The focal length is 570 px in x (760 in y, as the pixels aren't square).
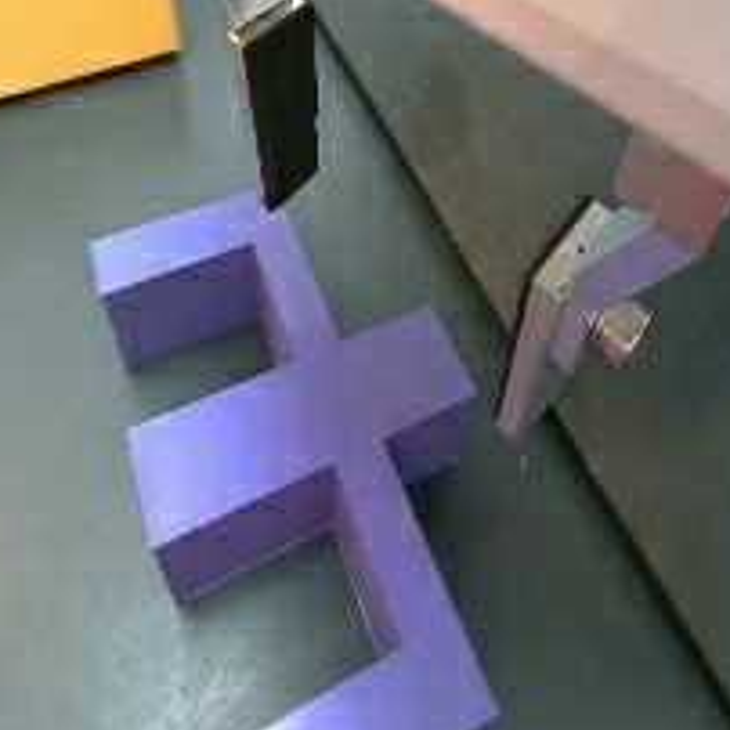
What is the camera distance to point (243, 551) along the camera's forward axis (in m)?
0.167

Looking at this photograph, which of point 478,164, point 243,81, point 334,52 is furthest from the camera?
point 334,52

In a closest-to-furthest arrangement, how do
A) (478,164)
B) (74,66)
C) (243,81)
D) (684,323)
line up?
(243,81), (684,323), (478,164), (74,66)

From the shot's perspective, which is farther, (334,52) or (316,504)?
(334,52)

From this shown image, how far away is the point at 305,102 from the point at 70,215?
0.433ft

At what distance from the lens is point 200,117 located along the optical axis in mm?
281

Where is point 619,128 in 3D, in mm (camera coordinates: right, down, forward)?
(89, -62, 199)

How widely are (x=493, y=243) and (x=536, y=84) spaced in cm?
4.9

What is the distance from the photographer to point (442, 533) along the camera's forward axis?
18.4cm

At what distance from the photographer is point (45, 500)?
0.592ft

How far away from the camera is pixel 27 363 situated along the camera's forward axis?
8.09 inches

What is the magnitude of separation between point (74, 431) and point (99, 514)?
0.028 meters

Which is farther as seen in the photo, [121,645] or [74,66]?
[74,66]

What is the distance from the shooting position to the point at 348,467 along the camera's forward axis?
159 millimetres

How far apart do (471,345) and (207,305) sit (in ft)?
0.331

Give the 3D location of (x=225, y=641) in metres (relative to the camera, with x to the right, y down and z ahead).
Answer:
(-0.041, 0.061, 0.163)

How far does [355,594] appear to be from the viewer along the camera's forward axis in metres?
0.172

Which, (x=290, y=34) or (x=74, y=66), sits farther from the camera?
(x=74, y=66)

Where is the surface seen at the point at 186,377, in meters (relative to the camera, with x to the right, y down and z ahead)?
(-0.066, 0.004, 0.207)

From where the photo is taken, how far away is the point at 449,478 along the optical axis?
19.4cm

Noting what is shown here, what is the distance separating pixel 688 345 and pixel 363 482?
10.8 centimetres

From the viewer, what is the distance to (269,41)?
151 millimetres

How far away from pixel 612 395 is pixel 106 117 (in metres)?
0.247
